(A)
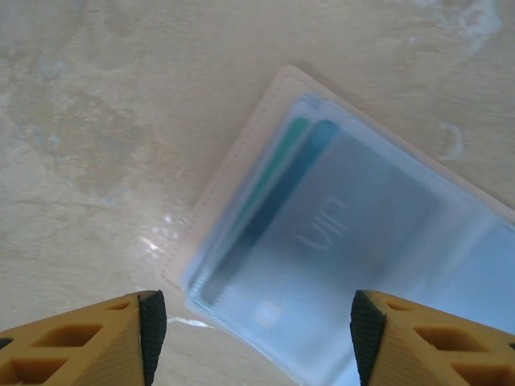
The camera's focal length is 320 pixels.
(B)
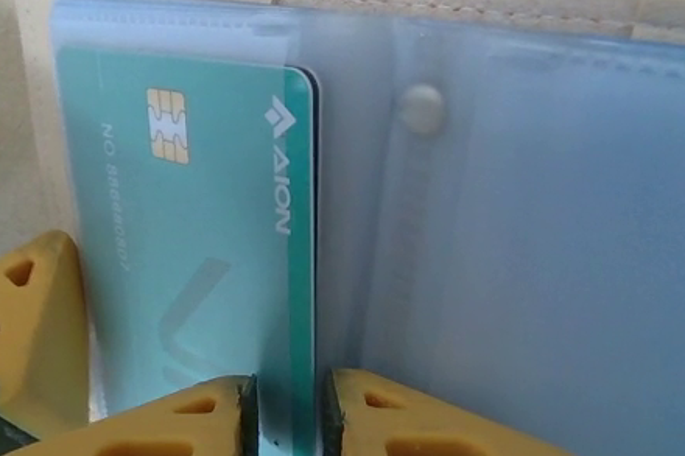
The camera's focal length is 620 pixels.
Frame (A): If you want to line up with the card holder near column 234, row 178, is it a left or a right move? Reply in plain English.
Left, no doubt.
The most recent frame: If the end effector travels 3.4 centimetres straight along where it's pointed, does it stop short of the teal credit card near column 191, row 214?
Nope.
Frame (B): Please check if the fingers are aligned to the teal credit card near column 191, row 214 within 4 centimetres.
Yep.
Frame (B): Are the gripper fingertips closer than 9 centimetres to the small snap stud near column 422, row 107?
Yep.
